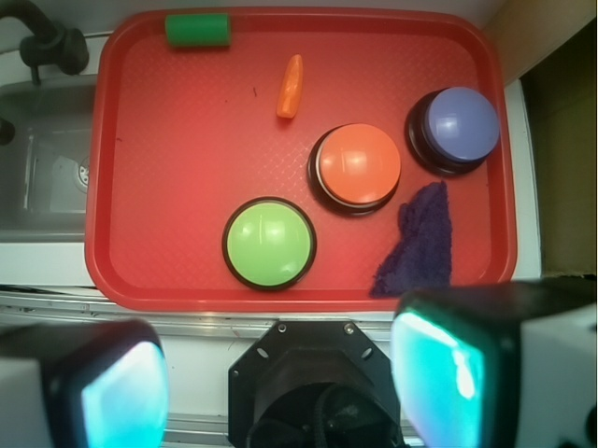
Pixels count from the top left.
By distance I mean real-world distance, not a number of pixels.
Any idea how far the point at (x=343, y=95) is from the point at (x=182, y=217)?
19.8 cm.
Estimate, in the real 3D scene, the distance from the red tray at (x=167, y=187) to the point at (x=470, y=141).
28.4 cm.
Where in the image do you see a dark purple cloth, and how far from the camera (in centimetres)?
(x=418, y=241), 27.4 cm
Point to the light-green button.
(x=268, y=243)
